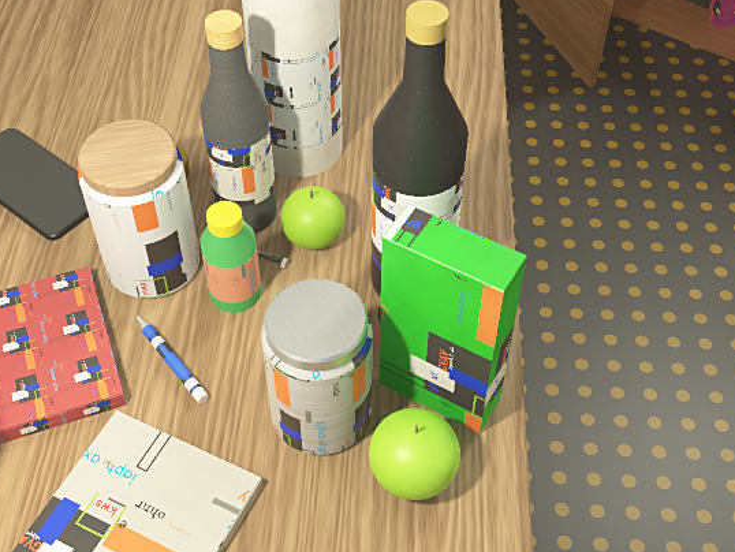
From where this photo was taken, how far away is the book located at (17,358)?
892 mm
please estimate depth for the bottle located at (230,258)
887 mm
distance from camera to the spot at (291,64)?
937 mm
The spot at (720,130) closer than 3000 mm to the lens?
Yes
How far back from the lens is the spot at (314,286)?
792 mm
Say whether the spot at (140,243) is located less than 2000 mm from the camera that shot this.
Yes
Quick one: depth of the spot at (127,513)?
808 mm
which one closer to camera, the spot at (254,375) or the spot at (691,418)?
The spot at (254,375)
